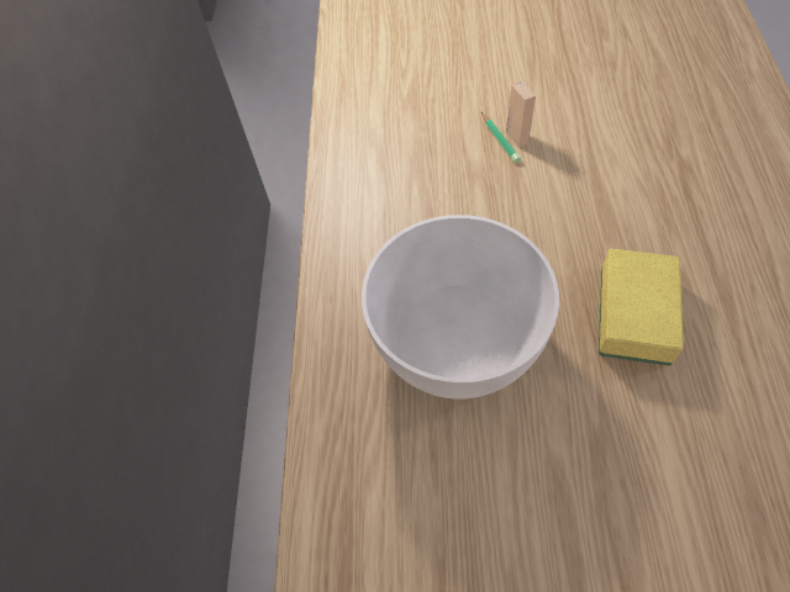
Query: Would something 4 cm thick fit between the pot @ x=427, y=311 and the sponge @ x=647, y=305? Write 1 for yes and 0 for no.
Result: 1
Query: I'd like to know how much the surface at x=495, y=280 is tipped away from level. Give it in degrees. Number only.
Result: 65
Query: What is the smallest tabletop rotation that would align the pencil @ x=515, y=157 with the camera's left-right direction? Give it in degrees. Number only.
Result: 66
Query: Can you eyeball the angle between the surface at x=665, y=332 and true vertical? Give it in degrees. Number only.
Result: 90
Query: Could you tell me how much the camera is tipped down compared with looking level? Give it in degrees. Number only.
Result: 58
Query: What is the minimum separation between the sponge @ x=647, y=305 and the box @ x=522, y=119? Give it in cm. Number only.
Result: 20
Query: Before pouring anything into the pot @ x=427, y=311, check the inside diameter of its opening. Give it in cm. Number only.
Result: 18
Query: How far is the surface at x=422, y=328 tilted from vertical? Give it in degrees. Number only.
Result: 90
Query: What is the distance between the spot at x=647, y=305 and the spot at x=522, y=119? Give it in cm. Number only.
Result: 28
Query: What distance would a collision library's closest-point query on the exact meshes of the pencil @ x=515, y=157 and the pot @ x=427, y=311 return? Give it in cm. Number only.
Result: 18
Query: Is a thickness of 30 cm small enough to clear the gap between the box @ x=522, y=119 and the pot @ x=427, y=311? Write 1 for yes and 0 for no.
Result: 0
